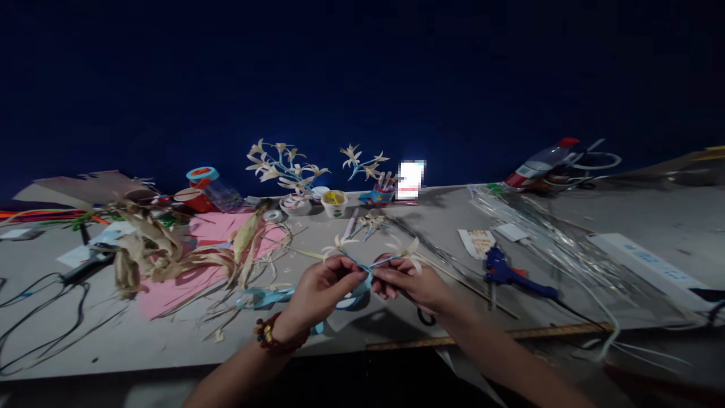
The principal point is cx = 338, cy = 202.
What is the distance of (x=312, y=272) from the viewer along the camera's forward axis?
229 mm

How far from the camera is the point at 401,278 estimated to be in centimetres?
22.0

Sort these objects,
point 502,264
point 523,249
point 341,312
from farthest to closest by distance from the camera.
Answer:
point 523,249 > point 502,264 > point 341,312

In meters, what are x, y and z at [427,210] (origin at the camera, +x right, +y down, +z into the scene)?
(0.277, 0.033, 0.549)

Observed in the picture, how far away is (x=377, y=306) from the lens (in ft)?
1.15

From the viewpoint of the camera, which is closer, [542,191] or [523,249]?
[523,249]

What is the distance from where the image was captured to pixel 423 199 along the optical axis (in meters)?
0.59

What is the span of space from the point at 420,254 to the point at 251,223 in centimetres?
45.9

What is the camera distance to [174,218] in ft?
1.77

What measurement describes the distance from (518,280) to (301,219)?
0.53m

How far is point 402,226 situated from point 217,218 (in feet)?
1.81

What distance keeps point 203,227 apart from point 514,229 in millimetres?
858

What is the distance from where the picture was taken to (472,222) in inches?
19.80

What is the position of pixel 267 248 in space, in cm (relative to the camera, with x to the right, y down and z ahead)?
(-18.2, 16.1, 45.8)

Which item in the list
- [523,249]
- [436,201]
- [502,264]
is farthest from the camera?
[436,201]

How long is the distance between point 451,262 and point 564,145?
495 mm

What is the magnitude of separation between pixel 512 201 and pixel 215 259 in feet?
2.85

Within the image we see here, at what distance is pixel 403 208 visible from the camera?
0.56 metres

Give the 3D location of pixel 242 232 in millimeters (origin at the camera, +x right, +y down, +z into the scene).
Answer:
(-249, 107, 466)

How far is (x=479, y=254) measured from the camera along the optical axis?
0.43 metres

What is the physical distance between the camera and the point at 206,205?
1.841ft

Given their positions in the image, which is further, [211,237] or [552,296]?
[211,237]
